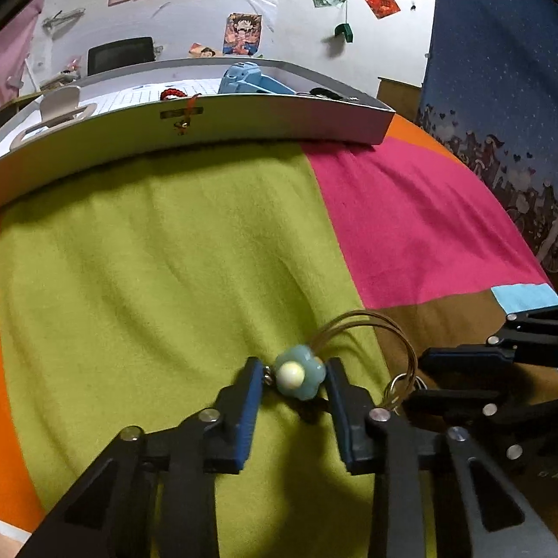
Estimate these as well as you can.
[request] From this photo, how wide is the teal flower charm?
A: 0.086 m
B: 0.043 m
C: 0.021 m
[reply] C: 0.021 m
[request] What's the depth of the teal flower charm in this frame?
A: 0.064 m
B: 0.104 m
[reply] B: 0.104 m
